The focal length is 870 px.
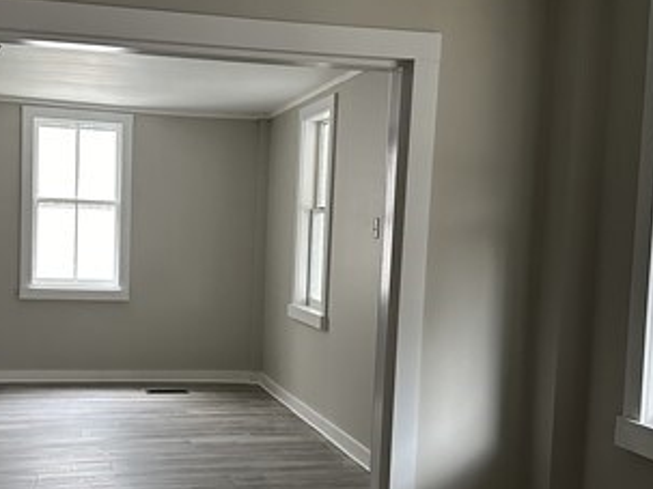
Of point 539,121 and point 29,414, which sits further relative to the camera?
point 29,414

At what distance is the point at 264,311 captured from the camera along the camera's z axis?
7594 millimetres

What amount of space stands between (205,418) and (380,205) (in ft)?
7.09

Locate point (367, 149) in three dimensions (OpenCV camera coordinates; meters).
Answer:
(0.24, -0.56, 5.25)

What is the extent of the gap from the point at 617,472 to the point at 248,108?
16.4 feet

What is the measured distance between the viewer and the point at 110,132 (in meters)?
7.46

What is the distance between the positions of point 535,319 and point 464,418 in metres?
0.44

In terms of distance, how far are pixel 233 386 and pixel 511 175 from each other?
15.5ft

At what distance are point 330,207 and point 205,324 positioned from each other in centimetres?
234

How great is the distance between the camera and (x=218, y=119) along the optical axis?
7.64 metres

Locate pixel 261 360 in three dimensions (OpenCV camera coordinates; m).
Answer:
(-0.58, 1.04, 7.65)

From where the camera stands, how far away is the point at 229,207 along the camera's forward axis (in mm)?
7689

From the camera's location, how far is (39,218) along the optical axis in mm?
7277

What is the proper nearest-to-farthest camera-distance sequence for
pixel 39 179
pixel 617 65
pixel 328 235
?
pixel 617 65 → pixel 328 235 → pixel 39 179

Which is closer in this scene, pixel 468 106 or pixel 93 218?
pixel 468 106

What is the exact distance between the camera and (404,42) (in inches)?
120

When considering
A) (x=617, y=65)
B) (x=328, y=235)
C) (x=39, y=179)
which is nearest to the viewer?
(x=617, y=65)

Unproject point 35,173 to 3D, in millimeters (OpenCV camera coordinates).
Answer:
(-2443, -595, 7173)

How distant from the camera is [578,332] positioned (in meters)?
3.06

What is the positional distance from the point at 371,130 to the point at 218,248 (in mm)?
2863

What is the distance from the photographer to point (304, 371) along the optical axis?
20.8 feet

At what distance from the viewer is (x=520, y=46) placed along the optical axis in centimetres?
318

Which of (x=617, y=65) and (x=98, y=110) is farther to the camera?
(x=98, y=110)
